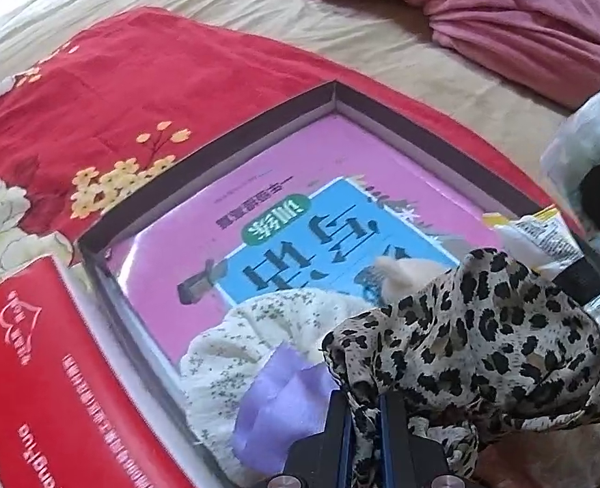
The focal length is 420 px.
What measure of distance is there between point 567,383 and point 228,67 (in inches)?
15.94

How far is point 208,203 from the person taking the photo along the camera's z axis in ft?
0.93

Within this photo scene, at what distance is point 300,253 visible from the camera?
0.25m

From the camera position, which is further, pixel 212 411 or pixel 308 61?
pixel 308 61

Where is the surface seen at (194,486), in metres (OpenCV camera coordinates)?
(-0.038, 0.077, 0.119)

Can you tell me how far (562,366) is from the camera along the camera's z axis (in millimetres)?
100

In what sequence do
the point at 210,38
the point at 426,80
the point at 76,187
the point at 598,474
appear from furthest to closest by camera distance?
the point at 210,38
the point at 426,80
the point at 76,187
the point at 598,474

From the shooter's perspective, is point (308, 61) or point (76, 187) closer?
point (76, 187)

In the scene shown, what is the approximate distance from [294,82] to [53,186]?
23.7cm

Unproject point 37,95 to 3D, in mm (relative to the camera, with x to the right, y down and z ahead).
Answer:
(-330, -190, 427)

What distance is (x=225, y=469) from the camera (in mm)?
135

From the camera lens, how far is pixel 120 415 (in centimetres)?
13.1

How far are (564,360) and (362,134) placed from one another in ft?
0.80

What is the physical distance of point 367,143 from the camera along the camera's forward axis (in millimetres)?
308

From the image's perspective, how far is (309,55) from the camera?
0.39 metres

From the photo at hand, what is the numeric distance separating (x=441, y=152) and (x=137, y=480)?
0.26 m

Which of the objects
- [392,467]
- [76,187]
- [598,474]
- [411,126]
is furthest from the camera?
[76,187]

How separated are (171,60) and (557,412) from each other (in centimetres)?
47.6

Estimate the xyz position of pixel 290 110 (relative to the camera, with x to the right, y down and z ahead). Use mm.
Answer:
(-9, -100, 307)

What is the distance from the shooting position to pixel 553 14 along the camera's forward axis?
0.31 meters

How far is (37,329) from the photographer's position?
5.91 inches

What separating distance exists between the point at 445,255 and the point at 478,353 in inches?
5.55
